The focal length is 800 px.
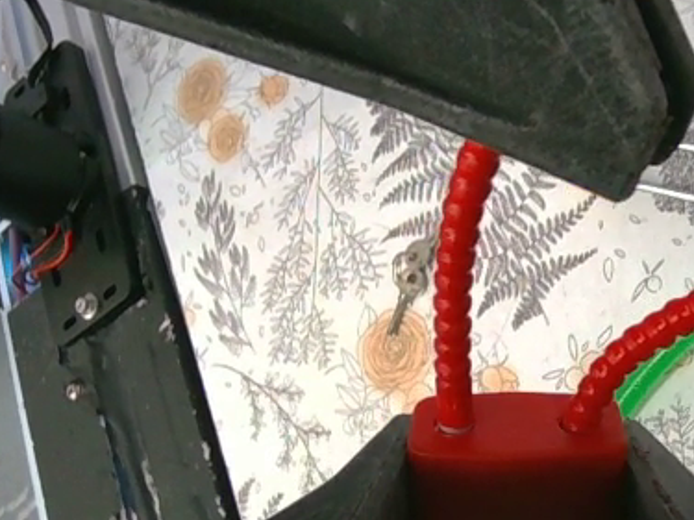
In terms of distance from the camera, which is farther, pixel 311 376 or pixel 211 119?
pixel 211 119

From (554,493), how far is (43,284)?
1.529 feet

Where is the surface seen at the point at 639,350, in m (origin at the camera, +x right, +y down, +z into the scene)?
(0.042, 0.013, 0.111)

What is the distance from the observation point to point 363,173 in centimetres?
41.5

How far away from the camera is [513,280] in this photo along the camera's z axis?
1.141 ft

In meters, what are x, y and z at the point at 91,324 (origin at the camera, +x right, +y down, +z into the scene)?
(-0.141, 0.039, 0.496)

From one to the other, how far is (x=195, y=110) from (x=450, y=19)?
0.431 m

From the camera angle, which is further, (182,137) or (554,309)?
(182,137)

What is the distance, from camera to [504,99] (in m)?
0.086

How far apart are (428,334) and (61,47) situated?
0.344 meters

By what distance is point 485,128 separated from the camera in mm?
89

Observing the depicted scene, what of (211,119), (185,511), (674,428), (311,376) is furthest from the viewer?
(211,119)

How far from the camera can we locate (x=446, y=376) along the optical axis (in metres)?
0.119

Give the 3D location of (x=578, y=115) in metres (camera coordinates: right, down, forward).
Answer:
(0.024, -0.015, 0.082)

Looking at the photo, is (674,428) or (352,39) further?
(674,428)

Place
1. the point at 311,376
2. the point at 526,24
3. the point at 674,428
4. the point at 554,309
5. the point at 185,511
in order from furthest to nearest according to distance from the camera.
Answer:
the point at 185,511 → the point at 311,376 → the point at 554,309 → the point at 674,428 → the point at 526,24

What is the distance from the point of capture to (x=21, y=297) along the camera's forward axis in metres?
0.554

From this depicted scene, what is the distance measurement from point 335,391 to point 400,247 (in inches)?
2.99

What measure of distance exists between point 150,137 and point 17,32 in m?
0.167

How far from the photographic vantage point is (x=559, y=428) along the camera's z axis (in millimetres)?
120

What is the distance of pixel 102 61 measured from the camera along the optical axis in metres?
0.564

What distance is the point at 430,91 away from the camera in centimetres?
9.1

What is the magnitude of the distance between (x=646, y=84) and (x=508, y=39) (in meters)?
0.015
